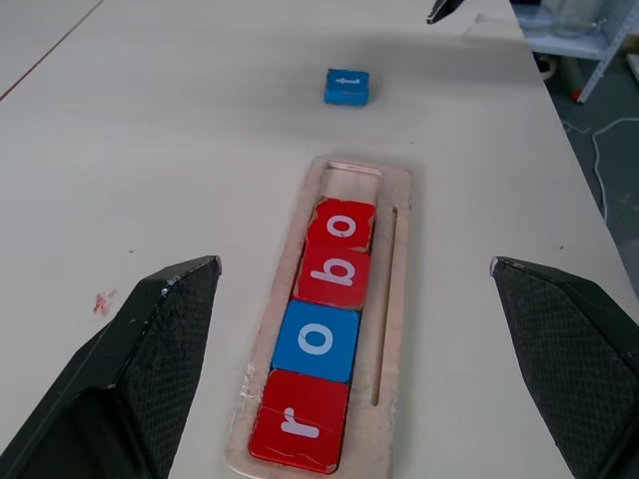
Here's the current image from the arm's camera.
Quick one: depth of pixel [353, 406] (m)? roughly 0.148 m
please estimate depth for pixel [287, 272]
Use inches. roughly 7.1 in
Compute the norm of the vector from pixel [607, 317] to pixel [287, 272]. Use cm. roughly 13.1 cm
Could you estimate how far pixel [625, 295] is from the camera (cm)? roughly 19.1 cm
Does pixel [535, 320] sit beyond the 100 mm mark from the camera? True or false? false
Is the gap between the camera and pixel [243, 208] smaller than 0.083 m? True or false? false
